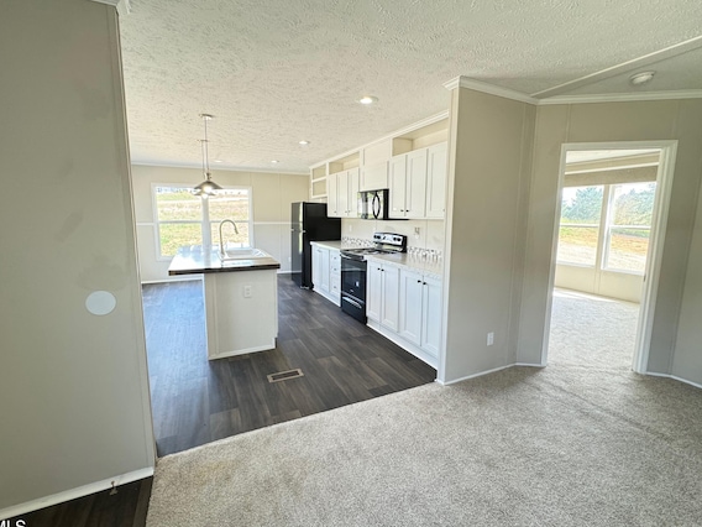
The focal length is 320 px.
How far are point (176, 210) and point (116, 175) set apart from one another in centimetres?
577

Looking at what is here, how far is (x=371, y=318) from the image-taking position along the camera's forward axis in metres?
4.30

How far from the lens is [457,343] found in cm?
287

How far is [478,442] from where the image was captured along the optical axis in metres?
2.16

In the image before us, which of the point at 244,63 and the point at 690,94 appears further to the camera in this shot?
the point at 690,94

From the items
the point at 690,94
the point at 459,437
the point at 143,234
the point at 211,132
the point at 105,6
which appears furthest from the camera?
the point at 143,234

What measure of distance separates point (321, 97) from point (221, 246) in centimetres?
223

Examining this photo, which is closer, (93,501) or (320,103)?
(93,501)

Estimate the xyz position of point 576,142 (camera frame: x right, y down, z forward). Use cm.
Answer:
(204, -110, 288)

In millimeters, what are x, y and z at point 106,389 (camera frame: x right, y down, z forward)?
(-1334, 684, 1740)

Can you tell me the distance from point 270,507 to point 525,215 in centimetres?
302

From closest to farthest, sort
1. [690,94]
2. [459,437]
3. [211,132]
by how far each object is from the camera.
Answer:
[459,437], [690,94], [211,132]

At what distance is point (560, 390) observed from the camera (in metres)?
2.81

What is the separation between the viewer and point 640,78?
7.76 ft

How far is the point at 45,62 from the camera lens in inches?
56.8

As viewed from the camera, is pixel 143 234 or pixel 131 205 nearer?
pixel 131 205

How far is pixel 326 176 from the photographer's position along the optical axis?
20.1ft

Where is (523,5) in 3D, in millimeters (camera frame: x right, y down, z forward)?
(861, -1290, 1572)

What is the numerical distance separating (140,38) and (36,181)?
1.09 m

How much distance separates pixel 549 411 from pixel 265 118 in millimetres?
3831

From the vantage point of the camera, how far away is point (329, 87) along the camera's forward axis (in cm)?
263

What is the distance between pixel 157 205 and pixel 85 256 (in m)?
5.80

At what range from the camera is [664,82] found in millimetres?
2486
